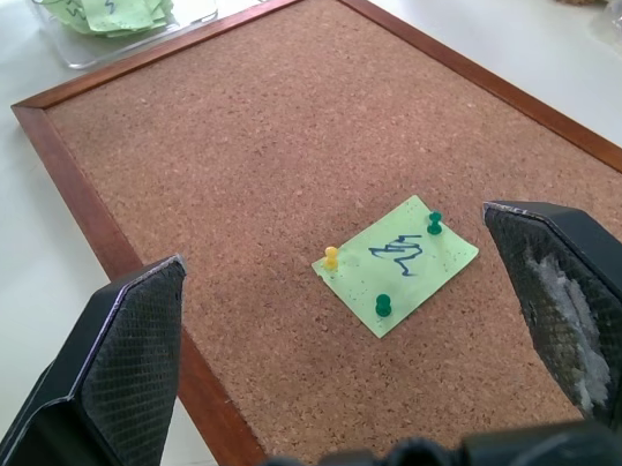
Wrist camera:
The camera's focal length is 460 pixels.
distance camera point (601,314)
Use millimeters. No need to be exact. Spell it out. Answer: Sixty-five millimetres.
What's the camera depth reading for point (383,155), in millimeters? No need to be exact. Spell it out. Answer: Two hundred ninety-nine millimetres.
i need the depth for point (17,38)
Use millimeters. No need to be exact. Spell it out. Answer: Three hundred seventy-seven millimetres.
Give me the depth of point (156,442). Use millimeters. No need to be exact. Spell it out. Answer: Seventy-five millimetres.
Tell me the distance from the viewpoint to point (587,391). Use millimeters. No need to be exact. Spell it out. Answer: Seventy-one millimetres.
